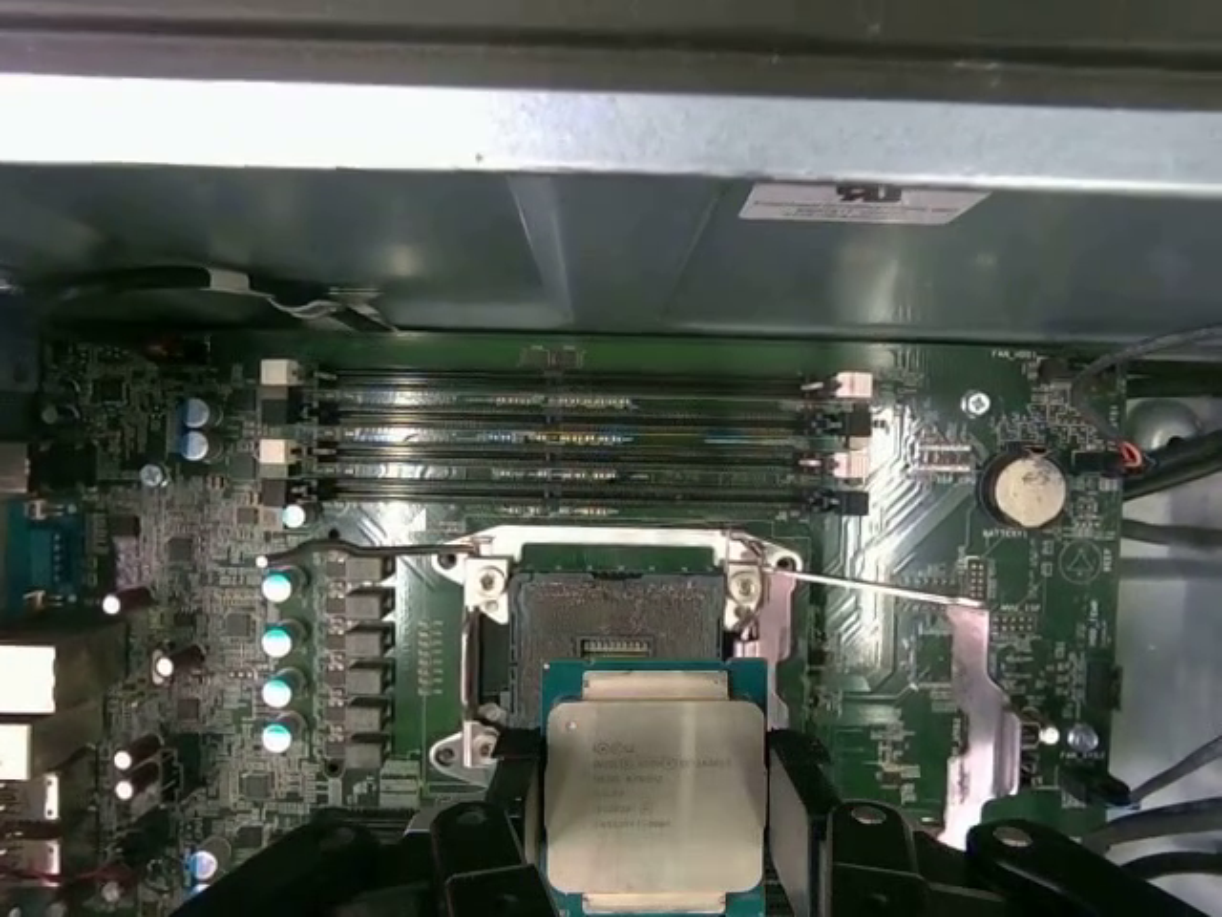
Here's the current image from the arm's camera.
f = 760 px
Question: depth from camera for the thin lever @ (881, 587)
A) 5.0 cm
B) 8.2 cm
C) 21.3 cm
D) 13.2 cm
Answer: C

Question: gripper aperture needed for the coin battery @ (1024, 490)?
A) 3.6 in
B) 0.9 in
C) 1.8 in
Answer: B

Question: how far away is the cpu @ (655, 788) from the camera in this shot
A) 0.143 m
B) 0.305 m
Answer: A

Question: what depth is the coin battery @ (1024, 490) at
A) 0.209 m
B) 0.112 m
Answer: A

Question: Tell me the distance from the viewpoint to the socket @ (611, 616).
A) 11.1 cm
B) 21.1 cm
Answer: B

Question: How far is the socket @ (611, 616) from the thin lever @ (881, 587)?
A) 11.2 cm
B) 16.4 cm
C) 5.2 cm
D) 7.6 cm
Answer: D

